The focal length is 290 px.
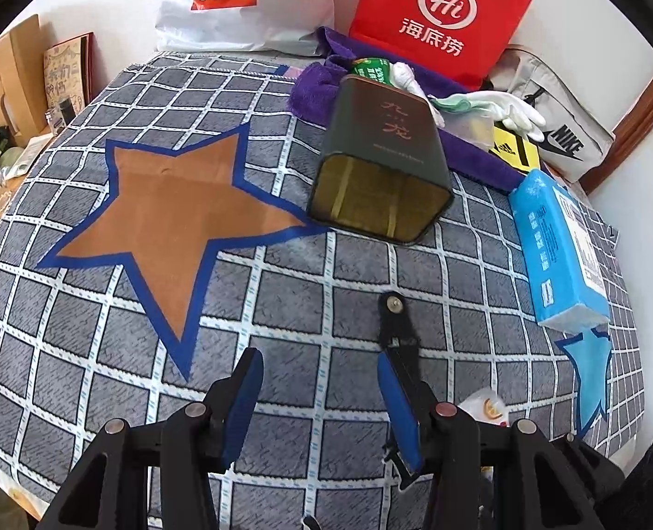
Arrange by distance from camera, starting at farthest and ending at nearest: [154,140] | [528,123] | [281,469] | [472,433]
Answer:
[528,123] → [154,140] → [281,469] → [472,433]

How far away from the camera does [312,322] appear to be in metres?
0.153

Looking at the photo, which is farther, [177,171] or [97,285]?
[177,171]

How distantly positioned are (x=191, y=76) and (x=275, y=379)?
0.323 meters

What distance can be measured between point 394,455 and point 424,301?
0.329 feet

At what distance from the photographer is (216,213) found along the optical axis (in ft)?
0.562

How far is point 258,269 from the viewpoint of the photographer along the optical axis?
6.33 inches

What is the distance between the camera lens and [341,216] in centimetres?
18.2

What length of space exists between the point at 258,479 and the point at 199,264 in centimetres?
12.2

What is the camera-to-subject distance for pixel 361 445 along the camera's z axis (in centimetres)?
12.8

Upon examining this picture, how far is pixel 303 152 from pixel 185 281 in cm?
13.5

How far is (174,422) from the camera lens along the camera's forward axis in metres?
0.063

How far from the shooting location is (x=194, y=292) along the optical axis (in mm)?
145

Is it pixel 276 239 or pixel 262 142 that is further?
pixel 262 142

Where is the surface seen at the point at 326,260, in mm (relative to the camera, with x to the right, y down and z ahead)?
(0, -3, 177)

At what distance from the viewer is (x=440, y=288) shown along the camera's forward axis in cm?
19.0

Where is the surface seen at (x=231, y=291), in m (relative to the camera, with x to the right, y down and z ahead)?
(-0.052, 0.014, 0.149)

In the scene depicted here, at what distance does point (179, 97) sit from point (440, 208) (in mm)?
265

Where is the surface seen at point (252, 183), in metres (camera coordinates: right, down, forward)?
(-0.051, -0.058, 0.190)

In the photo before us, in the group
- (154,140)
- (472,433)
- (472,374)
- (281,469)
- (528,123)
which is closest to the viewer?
(472,433)

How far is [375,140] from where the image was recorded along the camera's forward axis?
15.0 cm

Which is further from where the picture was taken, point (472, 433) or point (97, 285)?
point (97, 285)

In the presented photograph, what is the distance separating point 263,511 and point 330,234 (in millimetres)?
169
